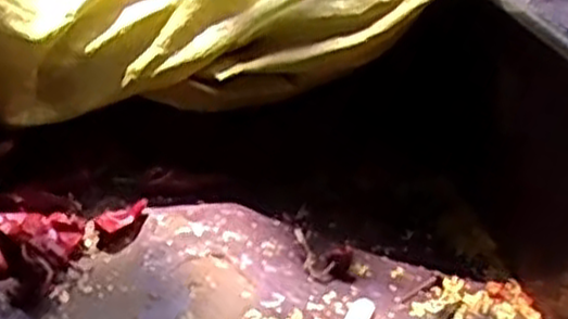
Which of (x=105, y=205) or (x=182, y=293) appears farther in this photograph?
(x=105, y=205)

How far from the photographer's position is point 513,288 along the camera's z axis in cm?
66.6

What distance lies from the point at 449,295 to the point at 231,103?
276 mm

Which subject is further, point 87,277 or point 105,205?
point 105,205

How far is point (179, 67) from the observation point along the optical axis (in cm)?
77.5

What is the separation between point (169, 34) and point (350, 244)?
0.849ft

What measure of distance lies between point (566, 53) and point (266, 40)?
30.8cm

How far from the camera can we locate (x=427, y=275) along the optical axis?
68.3 cm

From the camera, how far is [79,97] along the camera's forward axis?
77.0cm

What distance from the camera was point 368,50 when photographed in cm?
72.2

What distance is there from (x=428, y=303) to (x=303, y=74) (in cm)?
23.6

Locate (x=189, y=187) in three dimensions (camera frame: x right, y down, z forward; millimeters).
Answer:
(-90, 26, 806)

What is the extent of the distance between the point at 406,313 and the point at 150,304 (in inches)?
7.74

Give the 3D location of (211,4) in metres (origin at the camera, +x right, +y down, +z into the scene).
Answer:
(-0.069, -0.147, 0.793)

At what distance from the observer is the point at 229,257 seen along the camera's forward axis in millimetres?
711

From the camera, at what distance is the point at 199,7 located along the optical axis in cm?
78.9

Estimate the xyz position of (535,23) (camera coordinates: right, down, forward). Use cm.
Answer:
(17.2, -9.3, 57.4)

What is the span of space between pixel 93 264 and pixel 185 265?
0.075 meters

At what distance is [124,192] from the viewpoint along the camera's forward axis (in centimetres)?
79.6

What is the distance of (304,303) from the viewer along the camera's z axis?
66.4 centimetres

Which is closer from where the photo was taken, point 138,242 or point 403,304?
point 403,304
